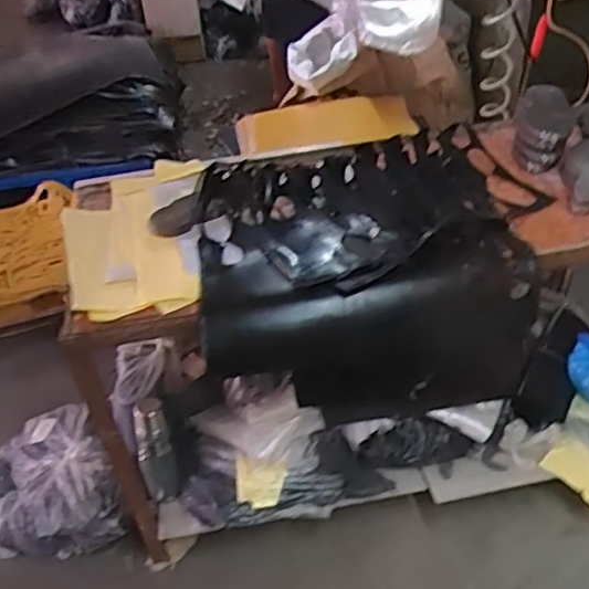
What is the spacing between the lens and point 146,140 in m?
2.79

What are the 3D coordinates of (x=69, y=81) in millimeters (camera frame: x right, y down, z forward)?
(-891, -839, 2647)

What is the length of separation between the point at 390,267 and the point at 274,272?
0.20 metres

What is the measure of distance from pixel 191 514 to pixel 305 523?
261 mm

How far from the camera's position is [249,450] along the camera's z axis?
54.93 inches

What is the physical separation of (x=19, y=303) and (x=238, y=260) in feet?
4.05

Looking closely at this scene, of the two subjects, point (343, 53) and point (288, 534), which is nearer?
point (288, 534)

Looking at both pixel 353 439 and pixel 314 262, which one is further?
pixel 353 439

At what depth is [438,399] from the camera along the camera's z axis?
58.02 inches

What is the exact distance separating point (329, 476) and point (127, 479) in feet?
1.48

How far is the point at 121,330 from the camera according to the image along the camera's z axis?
1.07 meters

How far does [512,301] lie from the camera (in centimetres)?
117.3

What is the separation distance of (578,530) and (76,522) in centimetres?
112.0

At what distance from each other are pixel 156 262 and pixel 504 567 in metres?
0.99

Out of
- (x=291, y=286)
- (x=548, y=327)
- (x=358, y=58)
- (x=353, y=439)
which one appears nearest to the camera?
(x=291, y=286)

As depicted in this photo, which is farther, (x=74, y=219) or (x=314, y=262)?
(x=74, y=219)

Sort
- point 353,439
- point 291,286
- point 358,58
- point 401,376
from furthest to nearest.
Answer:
point 358,58
point 353,439
point 401,376
point 291,286

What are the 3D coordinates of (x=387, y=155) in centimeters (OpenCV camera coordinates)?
(19.0, -28.4, 137.4)

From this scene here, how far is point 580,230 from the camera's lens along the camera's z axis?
124.4cm

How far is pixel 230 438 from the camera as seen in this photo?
56.53 inches

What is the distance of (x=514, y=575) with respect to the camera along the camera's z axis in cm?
140.4

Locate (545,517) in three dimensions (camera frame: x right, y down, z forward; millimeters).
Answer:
(566, 504, 1464)

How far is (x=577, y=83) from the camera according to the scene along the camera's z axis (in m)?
2.17
